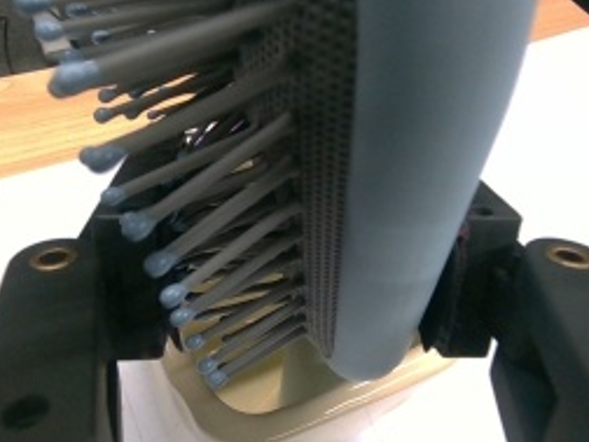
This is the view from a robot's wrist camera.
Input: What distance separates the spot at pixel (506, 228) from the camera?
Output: 0.087 m
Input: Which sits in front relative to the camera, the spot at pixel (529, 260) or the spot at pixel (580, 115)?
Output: the spot at pixel (529, 260)
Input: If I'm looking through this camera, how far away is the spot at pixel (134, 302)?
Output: 0.084 m
